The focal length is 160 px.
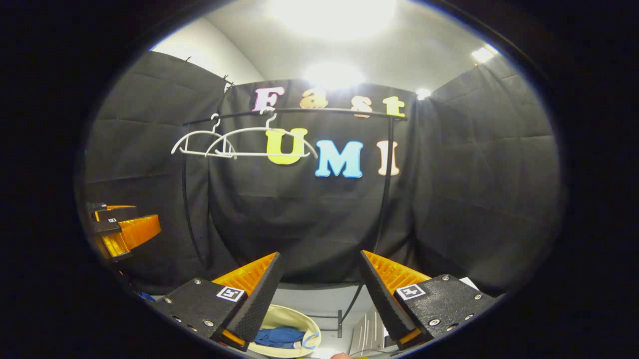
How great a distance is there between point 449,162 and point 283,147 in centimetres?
112.0

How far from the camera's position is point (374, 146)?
1113 millimetres

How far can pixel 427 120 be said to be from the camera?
937 millimetres

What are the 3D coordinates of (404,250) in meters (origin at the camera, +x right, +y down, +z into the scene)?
(0.673, 0.619, 1.053)

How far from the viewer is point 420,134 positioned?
1033 millimetres

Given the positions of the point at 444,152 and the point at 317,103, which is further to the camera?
the point at 317,103

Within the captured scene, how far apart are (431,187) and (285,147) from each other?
105.8 centimetres

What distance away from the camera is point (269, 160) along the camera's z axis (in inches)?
43.06

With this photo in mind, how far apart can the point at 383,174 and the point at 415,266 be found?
811 mm

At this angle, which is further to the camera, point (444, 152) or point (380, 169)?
point (380, 169)

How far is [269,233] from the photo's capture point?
1.08m

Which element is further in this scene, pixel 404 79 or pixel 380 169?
pixel 404 79

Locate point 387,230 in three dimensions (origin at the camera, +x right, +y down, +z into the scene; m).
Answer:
(0.501, 0.408, 1.081)

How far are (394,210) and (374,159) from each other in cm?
44.9

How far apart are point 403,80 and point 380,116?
2.94 meters

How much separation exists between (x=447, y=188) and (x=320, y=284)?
1247mm

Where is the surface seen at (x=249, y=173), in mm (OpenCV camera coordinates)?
(-527, -77, 1095)

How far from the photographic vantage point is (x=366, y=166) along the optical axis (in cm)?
111.3

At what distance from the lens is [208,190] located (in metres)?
1.07

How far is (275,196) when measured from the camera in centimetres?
109.5

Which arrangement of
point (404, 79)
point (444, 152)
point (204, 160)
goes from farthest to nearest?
point (404, 79) → point (204, 160) → point (444, 152)

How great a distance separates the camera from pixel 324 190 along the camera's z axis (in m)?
1.10

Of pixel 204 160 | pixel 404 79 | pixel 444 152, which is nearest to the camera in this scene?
pixel 444 152
